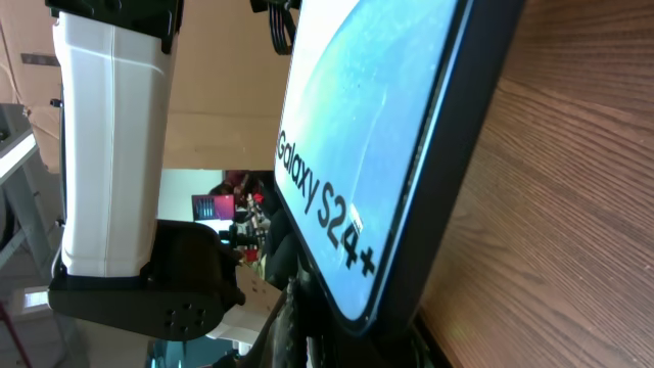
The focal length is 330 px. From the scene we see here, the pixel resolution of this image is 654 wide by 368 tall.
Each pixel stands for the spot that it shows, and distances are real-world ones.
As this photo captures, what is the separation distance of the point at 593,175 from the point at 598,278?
0.280 feet

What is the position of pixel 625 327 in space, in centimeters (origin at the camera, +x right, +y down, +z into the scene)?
(23.2, 11.1, 25.3)

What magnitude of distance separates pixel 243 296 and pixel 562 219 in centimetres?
30.1

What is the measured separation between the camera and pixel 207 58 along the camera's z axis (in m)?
0.740

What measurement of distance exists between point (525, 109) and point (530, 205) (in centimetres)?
9.7

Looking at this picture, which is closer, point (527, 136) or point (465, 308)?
point (527, 136)

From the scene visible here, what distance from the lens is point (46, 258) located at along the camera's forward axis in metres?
3.636

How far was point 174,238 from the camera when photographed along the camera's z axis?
0.979 feet

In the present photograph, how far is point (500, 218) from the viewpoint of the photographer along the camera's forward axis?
14.35 inches

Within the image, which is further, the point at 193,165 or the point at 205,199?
the point at 205,199

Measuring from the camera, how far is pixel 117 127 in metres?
0.205

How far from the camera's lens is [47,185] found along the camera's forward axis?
3.498 metres

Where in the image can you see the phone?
(368, 134)

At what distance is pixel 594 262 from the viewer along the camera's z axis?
0.896ft

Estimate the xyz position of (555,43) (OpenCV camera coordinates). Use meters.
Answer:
(0.213, -0.128, 0.302)

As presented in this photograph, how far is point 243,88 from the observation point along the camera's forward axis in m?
0.787

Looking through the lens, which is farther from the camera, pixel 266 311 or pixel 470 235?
pixel 470 235

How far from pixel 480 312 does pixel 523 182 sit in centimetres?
16.7
